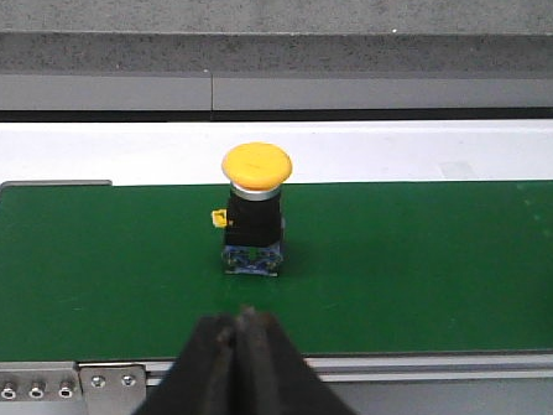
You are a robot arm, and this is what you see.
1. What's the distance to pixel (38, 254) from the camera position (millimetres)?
About 363 millimetres.
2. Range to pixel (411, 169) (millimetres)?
About 573 millimetres.
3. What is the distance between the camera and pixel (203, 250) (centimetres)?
About 37.5 centimetres.
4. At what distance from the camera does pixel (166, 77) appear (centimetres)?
About 58.6 centimetres.
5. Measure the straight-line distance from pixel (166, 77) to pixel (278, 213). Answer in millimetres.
About 293 millimetres.
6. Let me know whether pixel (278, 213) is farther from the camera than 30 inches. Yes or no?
No.
